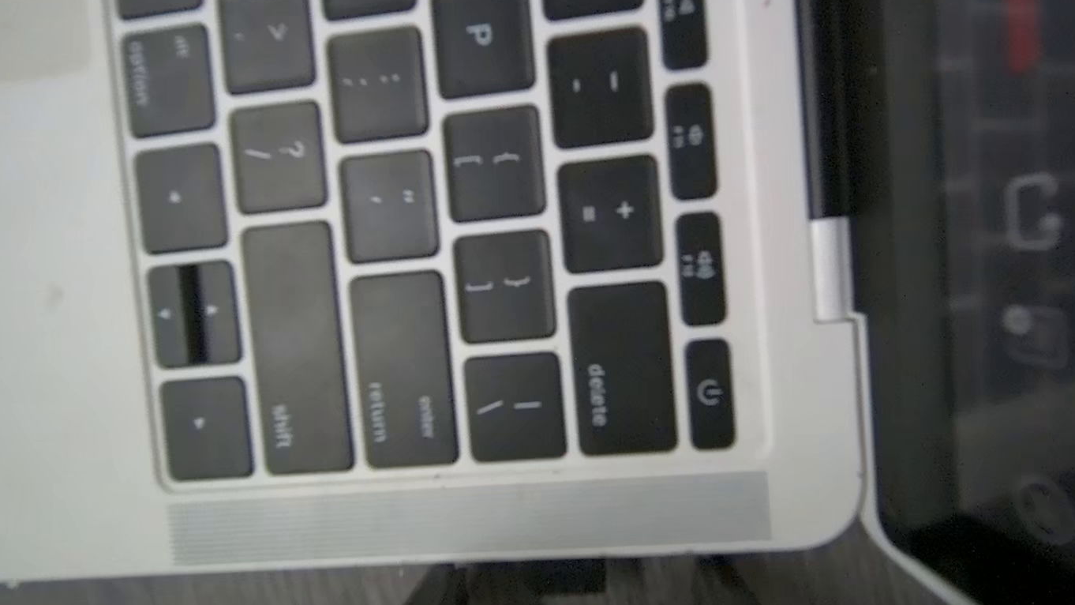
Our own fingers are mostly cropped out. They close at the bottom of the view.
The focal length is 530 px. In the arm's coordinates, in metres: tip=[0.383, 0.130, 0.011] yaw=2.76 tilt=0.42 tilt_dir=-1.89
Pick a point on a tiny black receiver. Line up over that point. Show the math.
Tiny black receiver: at (564, 579)
Going straight down, the gripper lands at: (592, 581)
Offset right in the picture ≈ -0.004 m
Offset up in the picture ≈ 0.003 m
Picture right, in the arm's axes = (cos(yaw), sin(yaw)) = (cos(2.76), sin(2.76)) = (-0.928, 0.372)
Picture up, in the arm's axes = (-sin(yaw), cos(yaw)) = (-0.372, -0.928)
Move = offset right × picture right + offset up × picture up = -0.004 × (-0.928, 0.372) + 0.003 × (-0.372, -0.928) = (0.003, -0.004) m
New position = tip + move = (0.383, 0.130) + (0.003, -0.004) = (0.386, 0.126) m
Distance to move = √(0.003² + (-0.004)²) = 0.005 m
Already lined up (within 0.02 m)? 0.005 < 0.02, so yes
